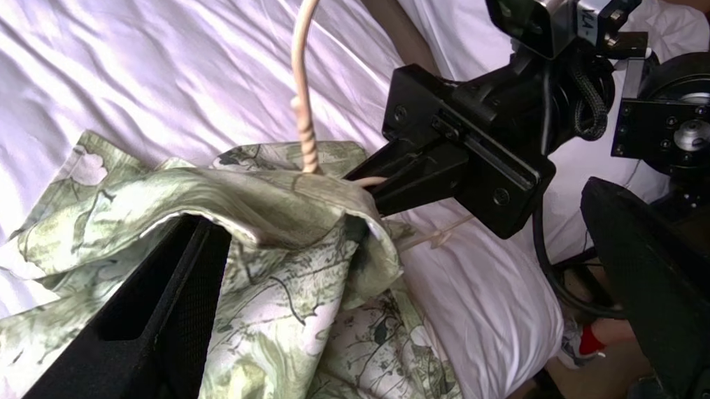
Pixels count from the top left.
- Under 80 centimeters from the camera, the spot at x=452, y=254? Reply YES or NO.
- YES
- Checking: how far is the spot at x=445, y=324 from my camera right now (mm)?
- 476 millimeters or so.
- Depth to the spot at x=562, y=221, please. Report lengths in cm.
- Roughly 112.7 centimeters from the viewpoint.
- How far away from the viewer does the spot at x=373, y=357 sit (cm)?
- Somewhere near 40.7 centimeters.
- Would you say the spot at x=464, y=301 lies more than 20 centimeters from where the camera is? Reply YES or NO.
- YES
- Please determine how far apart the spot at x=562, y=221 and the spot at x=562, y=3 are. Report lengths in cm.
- roughly 102.5 centimeters
